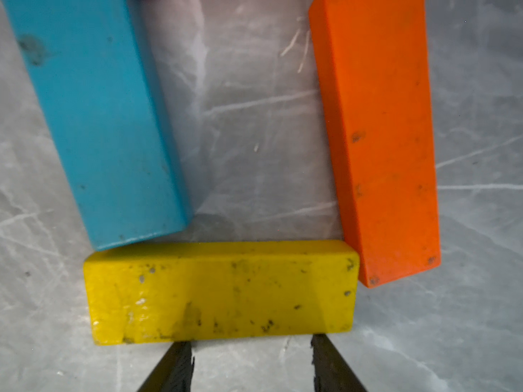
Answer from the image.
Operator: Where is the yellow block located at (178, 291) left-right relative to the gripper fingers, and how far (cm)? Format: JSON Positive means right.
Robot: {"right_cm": -2.5}
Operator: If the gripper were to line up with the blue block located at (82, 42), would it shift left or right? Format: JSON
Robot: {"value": "left"}
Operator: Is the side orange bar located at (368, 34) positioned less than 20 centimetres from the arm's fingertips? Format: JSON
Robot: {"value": true}
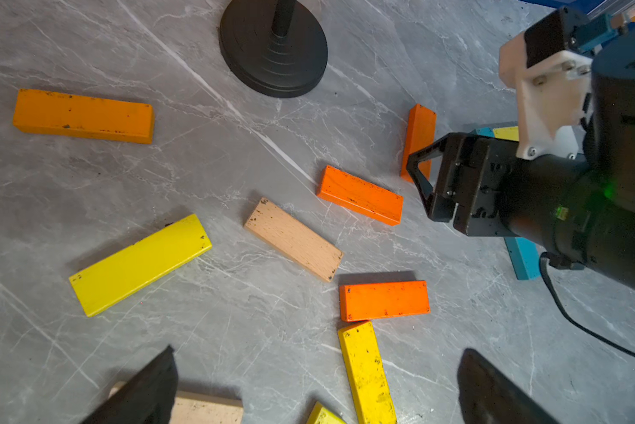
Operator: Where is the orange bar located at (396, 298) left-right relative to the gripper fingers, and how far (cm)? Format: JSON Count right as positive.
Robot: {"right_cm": 7.2}
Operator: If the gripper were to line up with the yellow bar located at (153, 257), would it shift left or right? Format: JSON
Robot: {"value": "left"}
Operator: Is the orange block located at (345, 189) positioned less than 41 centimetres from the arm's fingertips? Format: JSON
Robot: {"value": true}
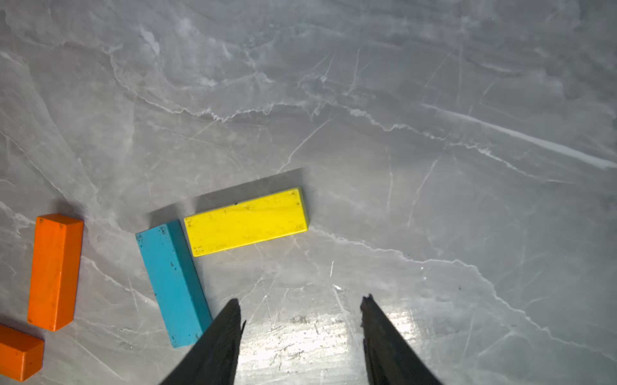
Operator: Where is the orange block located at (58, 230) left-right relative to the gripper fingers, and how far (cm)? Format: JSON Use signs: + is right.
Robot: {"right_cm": -20.0}
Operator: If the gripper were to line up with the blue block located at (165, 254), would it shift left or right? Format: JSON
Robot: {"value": "left"}
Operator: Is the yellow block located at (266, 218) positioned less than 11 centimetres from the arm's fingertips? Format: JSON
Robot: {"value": true}
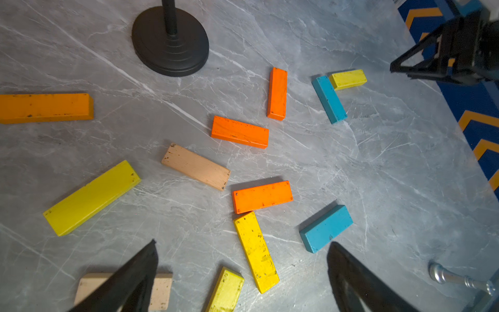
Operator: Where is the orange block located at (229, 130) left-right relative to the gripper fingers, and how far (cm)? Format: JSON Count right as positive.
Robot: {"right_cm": -2.2}
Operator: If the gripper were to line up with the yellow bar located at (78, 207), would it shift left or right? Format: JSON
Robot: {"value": "left"}
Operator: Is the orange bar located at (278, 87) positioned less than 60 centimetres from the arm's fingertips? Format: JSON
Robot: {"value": true}
